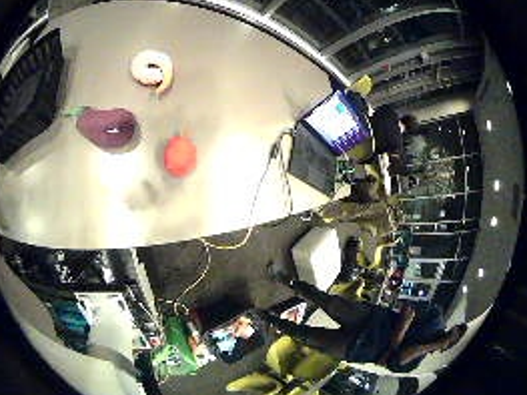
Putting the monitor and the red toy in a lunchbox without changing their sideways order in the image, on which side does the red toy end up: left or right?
left
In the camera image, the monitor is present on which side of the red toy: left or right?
right
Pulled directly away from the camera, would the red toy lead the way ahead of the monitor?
no
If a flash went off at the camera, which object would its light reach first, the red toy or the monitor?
the red toy
